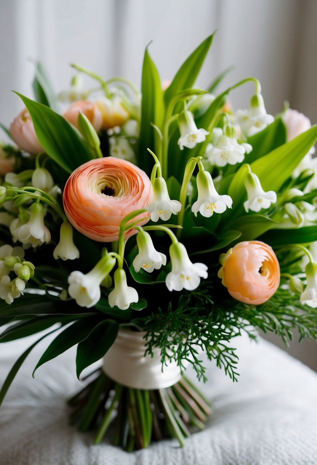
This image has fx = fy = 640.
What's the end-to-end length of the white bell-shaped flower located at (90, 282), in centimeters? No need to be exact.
~3 cm
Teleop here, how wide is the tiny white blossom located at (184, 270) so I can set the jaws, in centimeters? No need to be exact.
~3 cm
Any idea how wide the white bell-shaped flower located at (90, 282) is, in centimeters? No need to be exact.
~2 cm
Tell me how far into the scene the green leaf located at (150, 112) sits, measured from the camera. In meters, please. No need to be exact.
~0.47 m
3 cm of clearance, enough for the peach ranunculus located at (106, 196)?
No
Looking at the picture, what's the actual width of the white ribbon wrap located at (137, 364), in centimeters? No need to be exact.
~4 cm
